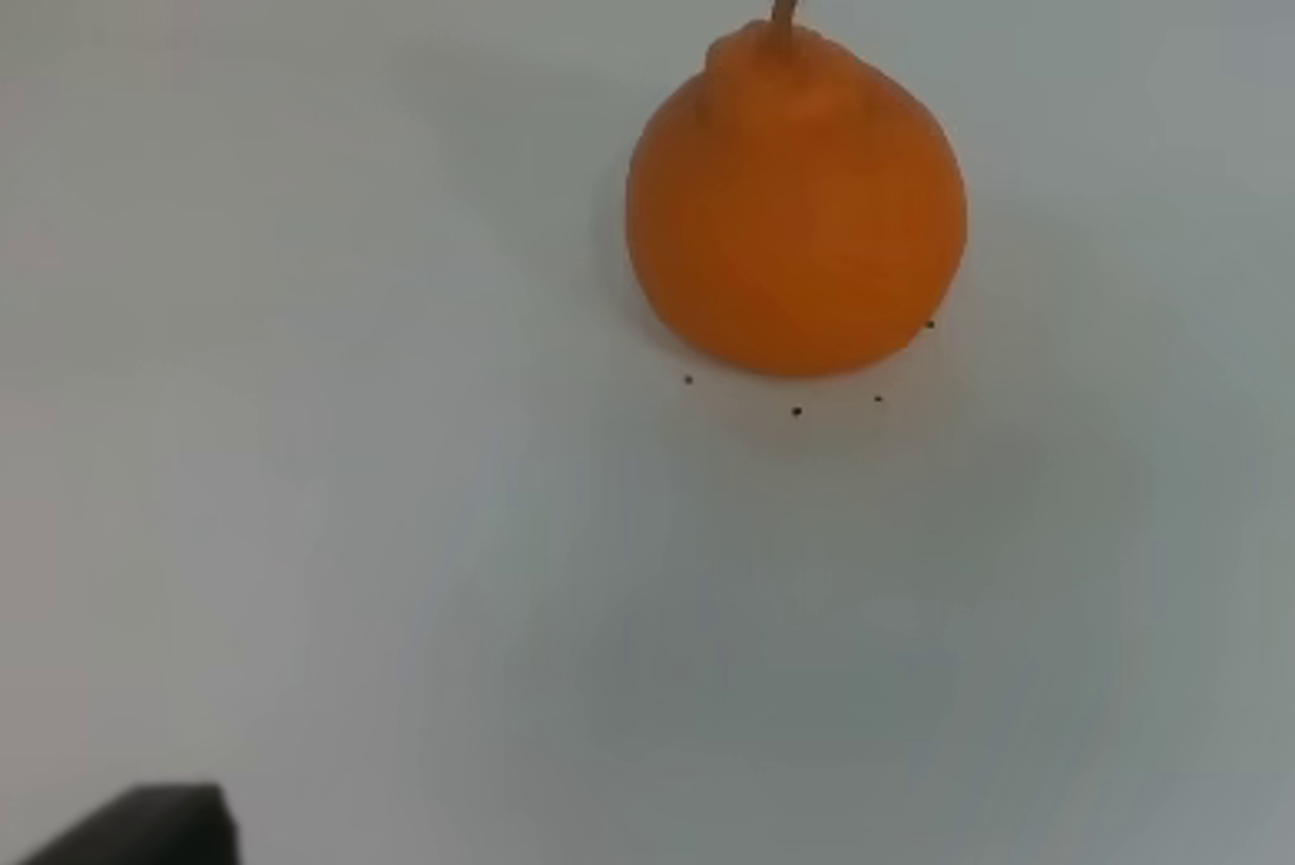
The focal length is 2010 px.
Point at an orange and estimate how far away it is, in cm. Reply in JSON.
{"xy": [799, 213], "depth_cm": 46.0}
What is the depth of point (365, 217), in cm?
53.1
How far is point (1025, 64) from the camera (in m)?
0.590
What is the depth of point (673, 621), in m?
0.451
